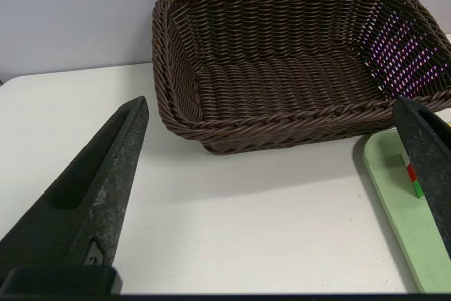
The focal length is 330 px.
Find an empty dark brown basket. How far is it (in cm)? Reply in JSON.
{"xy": [294, 62], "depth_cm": 44.3}
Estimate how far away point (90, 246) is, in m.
0.072
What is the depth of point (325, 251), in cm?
30.9
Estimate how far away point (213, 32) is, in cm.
40.9
